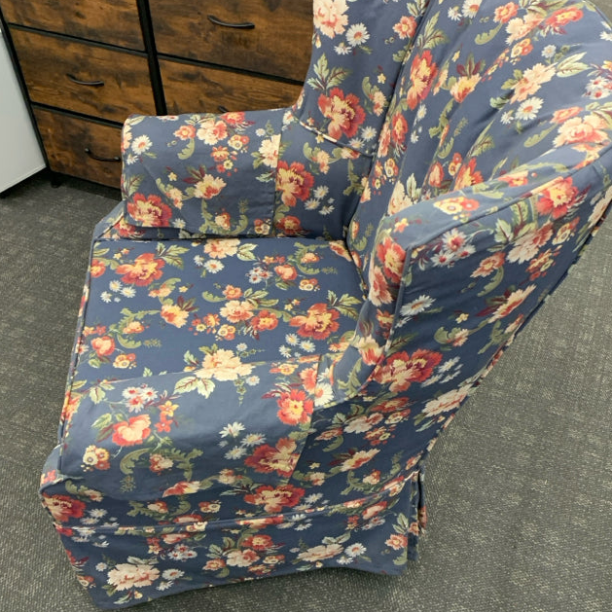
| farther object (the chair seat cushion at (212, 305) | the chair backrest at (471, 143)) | The chair seat cushion. |
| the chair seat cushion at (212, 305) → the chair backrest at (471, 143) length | 534 mm. |
